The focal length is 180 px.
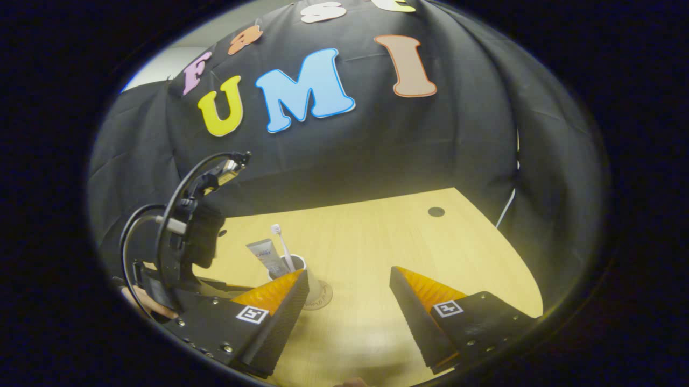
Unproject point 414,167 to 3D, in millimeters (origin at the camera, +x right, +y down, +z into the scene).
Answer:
(245, -125, 565)

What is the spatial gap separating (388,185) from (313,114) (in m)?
0.396

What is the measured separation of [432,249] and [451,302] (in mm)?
334

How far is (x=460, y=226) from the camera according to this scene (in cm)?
40.0

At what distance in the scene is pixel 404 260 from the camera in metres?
0.355

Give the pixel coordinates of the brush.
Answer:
(281,242)

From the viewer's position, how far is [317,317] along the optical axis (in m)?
0.253

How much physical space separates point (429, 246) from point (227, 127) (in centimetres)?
92.8

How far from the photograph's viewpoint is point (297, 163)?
633 mm

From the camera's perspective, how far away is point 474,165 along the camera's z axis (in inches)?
19.18

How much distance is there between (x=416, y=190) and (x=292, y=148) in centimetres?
50.2

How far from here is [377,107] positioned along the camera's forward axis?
18.50 inches

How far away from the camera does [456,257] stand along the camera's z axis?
31.3 centimetres

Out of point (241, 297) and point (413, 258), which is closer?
point (241, 297)

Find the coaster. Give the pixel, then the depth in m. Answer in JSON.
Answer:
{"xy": [322, 298], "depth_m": 0.297}

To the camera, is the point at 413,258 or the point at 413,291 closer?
the point at 413,291

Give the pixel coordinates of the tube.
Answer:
[264,255]

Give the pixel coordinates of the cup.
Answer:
[299, 265]

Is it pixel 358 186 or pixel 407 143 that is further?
pixel 358 186

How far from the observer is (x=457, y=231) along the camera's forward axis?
0.386m

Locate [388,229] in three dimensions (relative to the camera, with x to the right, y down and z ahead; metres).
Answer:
(0.124, 0.099, 0.471)
